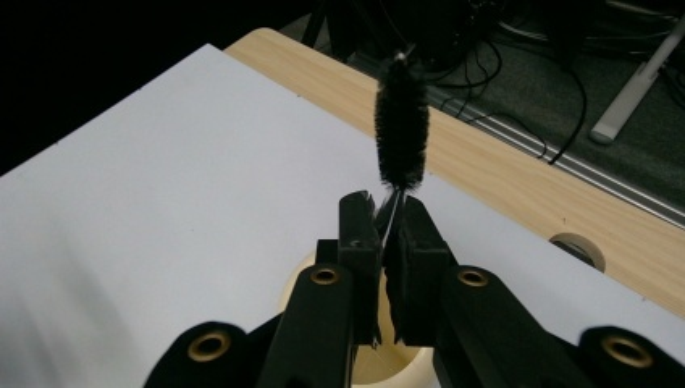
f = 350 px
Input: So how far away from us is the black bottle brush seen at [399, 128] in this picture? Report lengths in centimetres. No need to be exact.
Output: 8 cm
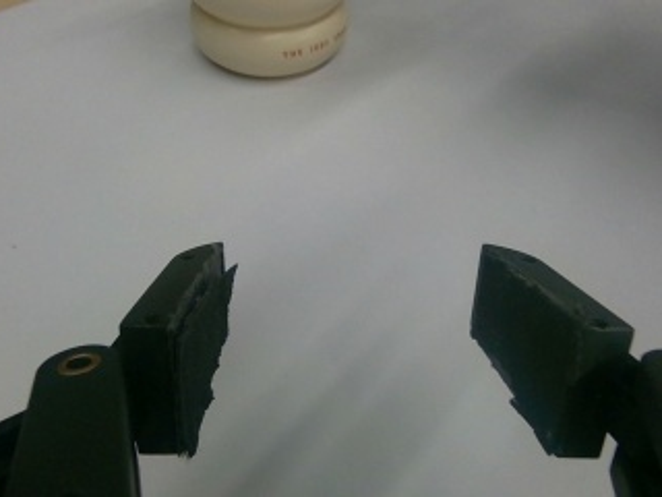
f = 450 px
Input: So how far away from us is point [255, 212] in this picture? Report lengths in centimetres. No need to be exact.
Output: 22 cm
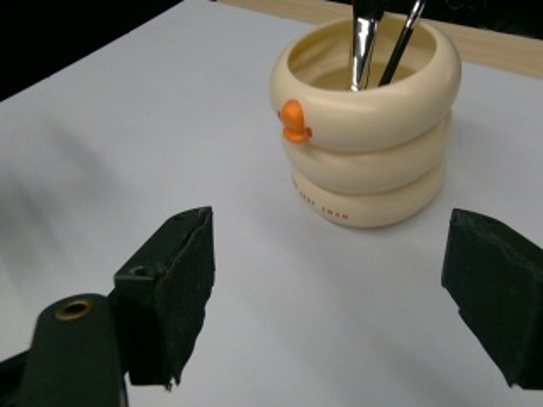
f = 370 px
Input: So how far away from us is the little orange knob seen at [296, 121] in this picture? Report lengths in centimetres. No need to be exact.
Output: 18 cm
